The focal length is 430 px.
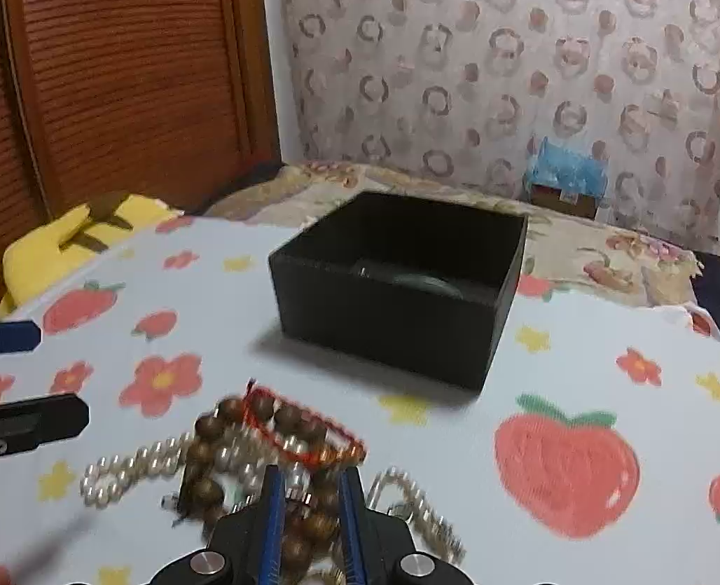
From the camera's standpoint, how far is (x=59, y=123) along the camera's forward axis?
732 millimetres

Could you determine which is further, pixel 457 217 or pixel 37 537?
pixel 457 217

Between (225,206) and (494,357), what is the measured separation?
103.3cm

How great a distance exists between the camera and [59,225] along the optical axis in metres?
0.608

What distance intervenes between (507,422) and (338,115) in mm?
2240

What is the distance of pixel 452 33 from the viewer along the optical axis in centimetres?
173.6

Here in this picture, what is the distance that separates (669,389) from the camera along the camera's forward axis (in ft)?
0.713

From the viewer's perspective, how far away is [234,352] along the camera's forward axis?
0.846 feet

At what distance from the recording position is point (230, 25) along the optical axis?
3.708 ft

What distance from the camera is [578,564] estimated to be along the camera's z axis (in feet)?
0.439

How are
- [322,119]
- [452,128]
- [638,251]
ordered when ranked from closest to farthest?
[638,251] < [452,128] < [322,119]

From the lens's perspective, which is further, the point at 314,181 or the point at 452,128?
the point at 452,128

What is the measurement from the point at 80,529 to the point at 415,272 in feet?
0.930

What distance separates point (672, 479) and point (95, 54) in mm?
1175

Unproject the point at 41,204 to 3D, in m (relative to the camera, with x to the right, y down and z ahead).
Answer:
(-0.696, -0.237, 0.766)

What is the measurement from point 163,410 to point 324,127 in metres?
2.269

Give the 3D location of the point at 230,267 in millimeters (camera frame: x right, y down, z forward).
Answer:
(-109, -24, 358)

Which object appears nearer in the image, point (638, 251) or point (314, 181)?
point (638, 251)

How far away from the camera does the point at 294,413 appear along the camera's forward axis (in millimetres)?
195

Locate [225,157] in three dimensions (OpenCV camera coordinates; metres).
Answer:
(-0.405, -0.437, 1.272)

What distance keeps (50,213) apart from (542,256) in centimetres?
115.9

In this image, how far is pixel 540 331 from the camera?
0.881ft

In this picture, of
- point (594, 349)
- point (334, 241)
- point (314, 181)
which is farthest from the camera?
point (314, 181)
